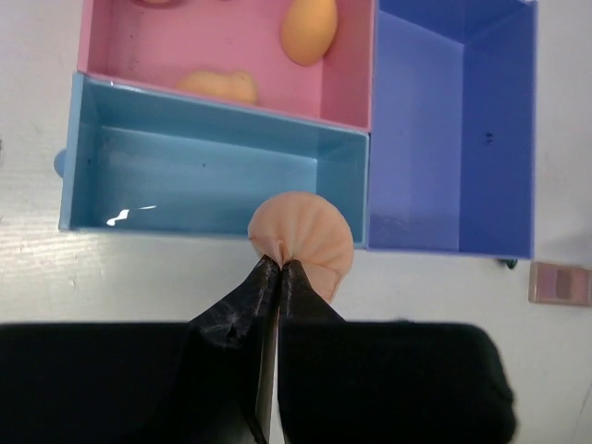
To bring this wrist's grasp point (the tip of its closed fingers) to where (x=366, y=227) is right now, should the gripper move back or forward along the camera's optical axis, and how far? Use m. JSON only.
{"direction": "forward", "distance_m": 0.083}

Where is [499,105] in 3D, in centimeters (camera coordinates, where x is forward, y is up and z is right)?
(33.1, 11.0, 18.8)

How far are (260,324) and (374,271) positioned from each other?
0.828 ft

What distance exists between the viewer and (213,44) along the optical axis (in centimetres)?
26.5

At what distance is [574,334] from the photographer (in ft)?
1.450

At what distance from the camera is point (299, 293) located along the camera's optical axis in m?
0.103

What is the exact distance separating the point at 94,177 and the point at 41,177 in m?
0.033

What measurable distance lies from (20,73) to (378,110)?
0.868 ft

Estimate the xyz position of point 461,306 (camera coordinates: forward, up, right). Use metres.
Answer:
(0.365, -0.082, 0.167)

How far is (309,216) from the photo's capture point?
0.141 meters

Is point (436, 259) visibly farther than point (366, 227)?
Yes

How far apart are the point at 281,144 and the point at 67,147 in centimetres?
13.9

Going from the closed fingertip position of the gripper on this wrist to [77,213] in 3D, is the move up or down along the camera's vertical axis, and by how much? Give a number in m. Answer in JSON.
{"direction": "up", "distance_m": 0.023}

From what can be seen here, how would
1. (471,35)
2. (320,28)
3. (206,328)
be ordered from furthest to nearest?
(471,35)
(320,28)
(206,328)

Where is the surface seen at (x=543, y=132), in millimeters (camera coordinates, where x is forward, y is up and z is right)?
(430, 111, 296)

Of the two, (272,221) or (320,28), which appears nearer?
(272,221)

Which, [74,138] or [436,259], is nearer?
[74,138]

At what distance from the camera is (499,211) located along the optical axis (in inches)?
12.77

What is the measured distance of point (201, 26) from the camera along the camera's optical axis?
0.262 metres

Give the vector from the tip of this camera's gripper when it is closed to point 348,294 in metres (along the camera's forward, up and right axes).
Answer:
(0.161, -0.042, 0.051)

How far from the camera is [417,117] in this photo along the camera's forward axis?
344 mm

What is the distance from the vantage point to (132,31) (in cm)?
24.3

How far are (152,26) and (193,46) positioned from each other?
29 millimetres

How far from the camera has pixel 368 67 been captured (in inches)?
9.43

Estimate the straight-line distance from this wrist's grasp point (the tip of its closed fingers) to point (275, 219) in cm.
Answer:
2.1

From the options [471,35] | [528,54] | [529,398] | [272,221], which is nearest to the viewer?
[272,221]

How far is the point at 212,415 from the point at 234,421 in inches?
0.58
